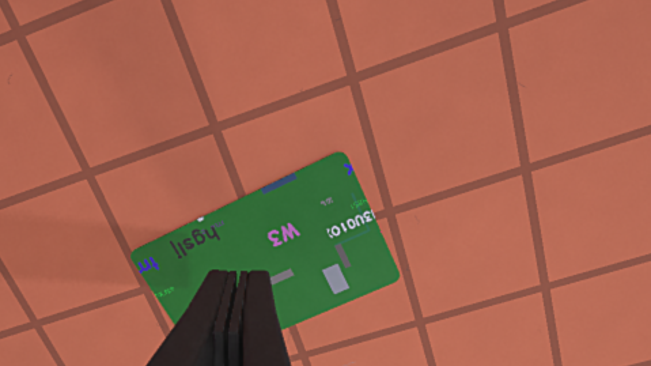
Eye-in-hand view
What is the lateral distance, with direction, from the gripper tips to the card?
Right by 0.5 inches
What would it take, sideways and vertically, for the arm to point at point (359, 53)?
Right by 1.5 inches, up by 2.9 inches
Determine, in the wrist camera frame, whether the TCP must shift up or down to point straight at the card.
Up
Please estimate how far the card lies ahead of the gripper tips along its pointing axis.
0.9 inches
